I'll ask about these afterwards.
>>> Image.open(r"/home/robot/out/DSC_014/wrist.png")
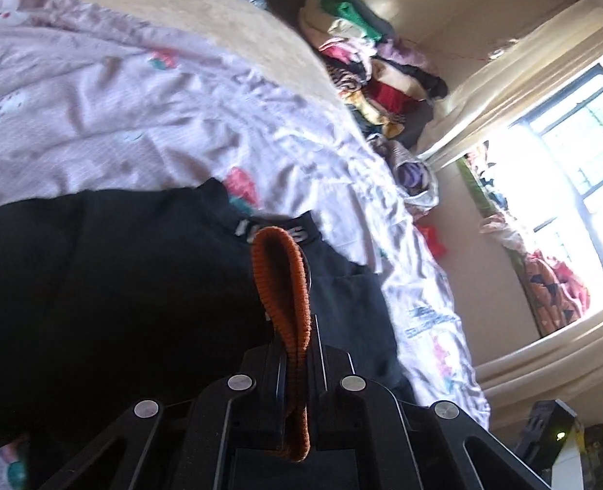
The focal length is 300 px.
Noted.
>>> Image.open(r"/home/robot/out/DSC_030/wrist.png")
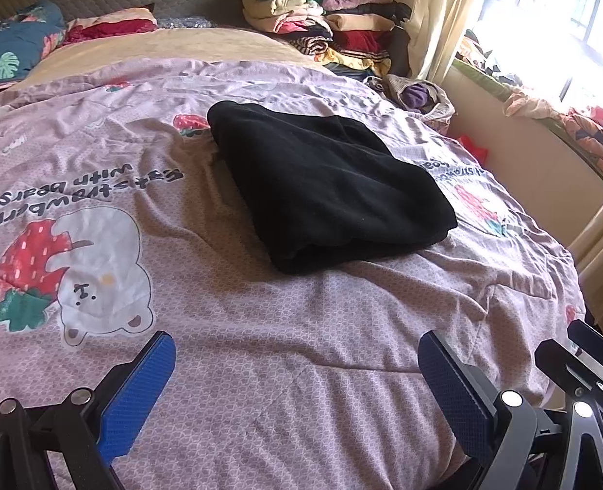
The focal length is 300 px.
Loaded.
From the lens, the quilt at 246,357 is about 0.176 m away.
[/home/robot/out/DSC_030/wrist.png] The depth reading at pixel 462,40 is 1.336 m.
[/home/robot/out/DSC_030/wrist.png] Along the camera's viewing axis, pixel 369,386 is 0.188 m out.
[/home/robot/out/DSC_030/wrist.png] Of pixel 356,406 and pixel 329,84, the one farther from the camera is pixel 329,84.
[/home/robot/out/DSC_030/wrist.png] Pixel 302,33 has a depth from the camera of 1.362 m.
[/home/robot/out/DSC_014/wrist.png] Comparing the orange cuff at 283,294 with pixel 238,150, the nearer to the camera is the orange cuff at 283,294.
